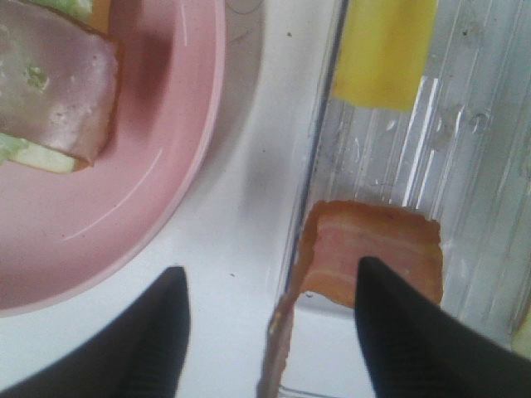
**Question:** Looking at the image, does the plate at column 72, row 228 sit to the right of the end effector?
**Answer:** No.

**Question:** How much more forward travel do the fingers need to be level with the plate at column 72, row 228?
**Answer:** Approximately 2.3 in.

